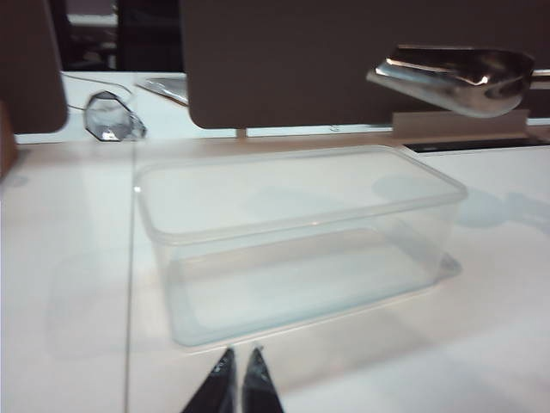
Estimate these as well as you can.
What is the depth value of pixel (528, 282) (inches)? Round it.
about 16 inches
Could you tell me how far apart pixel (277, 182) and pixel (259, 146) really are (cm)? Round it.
about 33 centimeters
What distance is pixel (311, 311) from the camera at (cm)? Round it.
about 35 centimeters
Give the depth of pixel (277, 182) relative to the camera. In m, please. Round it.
about 0.42 meters
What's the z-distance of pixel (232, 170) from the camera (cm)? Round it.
about 40 centimeters
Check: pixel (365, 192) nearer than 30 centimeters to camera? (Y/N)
N
